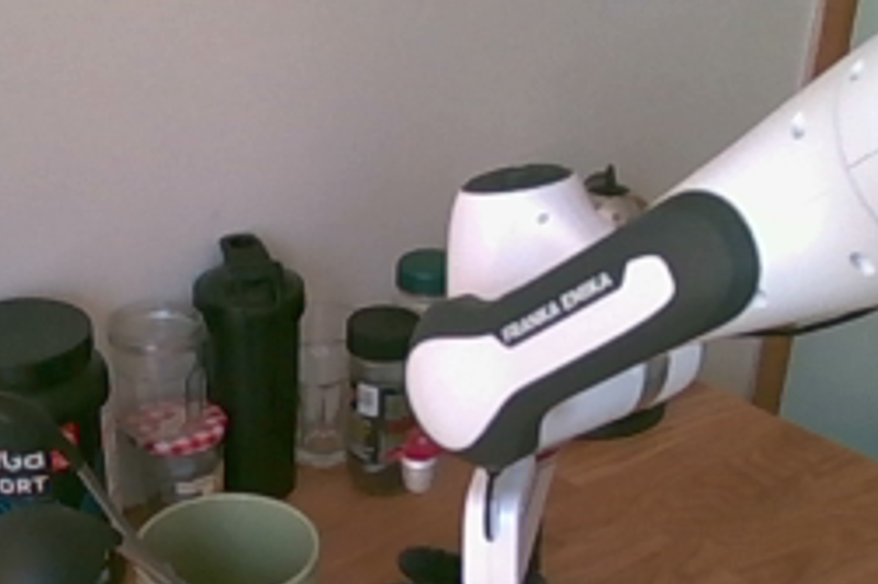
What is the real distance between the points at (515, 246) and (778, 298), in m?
0.24
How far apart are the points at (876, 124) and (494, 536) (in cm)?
38.7
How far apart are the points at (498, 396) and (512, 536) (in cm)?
16.2
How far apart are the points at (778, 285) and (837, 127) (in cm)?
7.0
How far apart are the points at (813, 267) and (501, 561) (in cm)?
33.1
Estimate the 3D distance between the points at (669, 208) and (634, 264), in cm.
3.1
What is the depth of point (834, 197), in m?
0.57
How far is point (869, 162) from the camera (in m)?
0.54
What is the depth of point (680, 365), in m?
0.78
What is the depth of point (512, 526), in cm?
85.9
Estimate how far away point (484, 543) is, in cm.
86.8
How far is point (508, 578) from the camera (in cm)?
87.3
